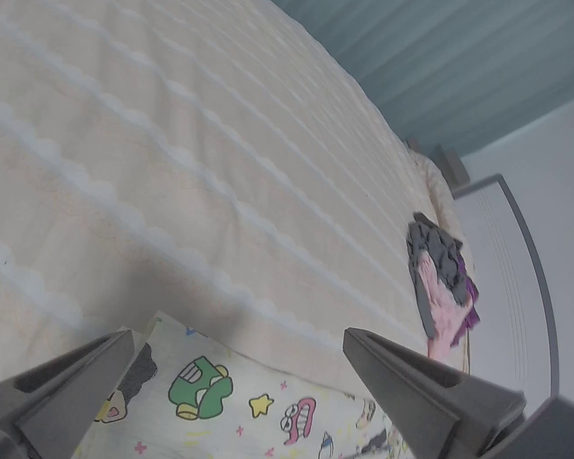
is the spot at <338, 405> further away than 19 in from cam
no
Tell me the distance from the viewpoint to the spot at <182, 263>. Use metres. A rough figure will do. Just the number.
0.16
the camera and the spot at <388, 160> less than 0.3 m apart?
no
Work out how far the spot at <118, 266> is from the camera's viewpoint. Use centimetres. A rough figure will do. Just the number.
12
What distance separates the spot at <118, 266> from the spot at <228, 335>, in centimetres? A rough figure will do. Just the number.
10
